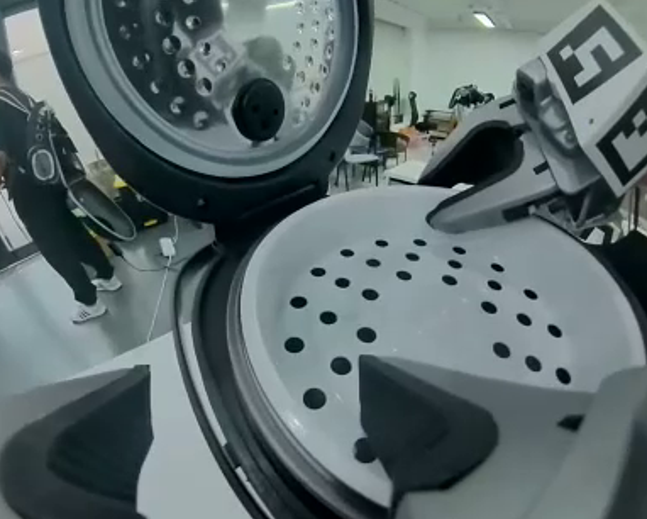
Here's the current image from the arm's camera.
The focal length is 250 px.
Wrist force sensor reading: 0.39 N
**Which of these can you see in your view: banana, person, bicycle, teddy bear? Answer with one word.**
Person

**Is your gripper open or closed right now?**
My gripper is open.

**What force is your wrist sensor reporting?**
My wrist sensor is reporting a force of 0.39 N.

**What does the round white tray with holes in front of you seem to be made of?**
It seems to be made of white plastic.

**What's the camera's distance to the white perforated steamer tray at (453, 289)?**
16.3cm

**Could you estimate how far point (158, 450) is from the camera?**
20.3cm

